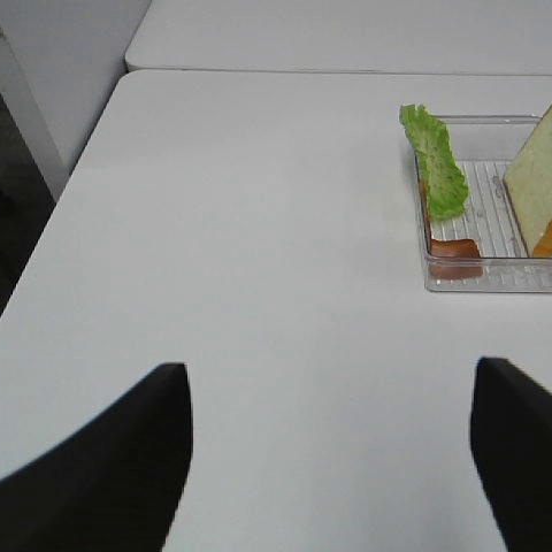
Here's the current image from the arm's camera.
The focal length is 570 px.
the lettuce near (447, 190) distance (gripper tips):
44.8 cm
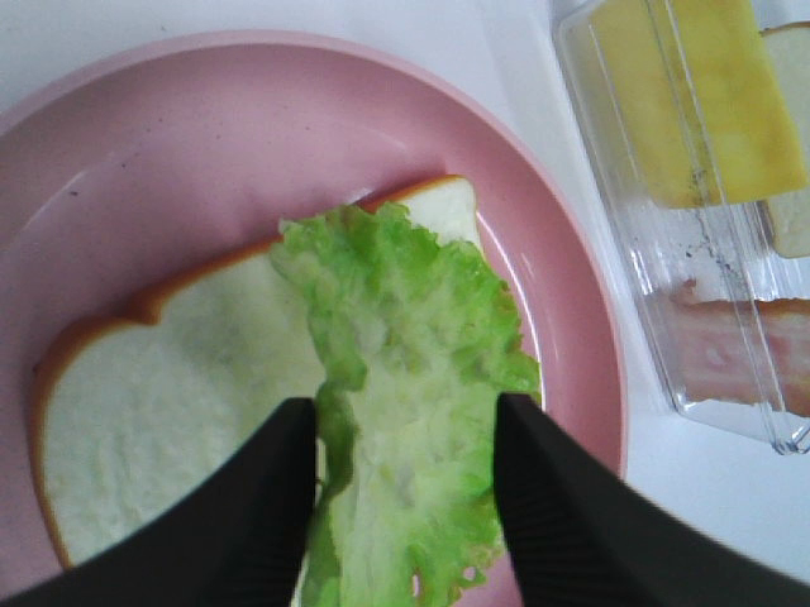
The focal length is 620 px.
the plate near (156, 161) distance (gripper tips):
9.5 cm
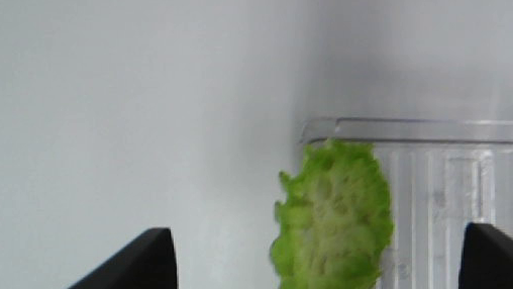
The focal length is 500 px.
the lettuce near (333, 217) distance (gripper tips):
16.4 cm
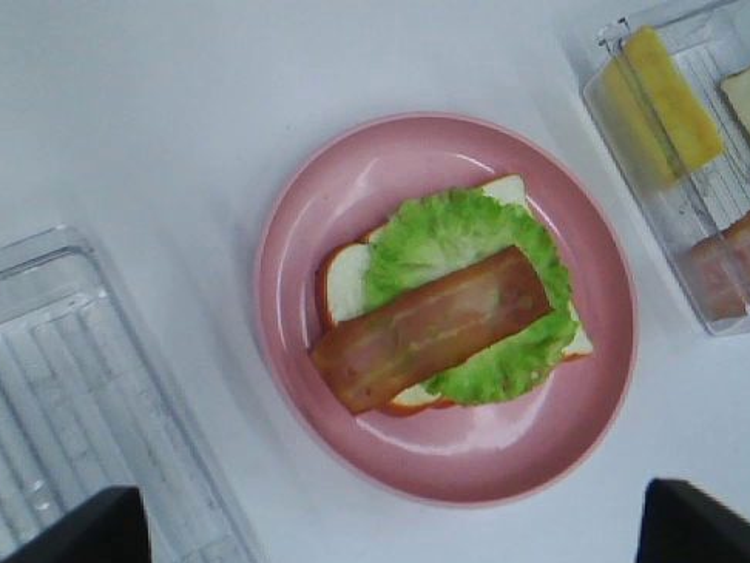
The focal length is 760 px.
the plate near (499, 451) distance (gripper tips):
29.0 cm
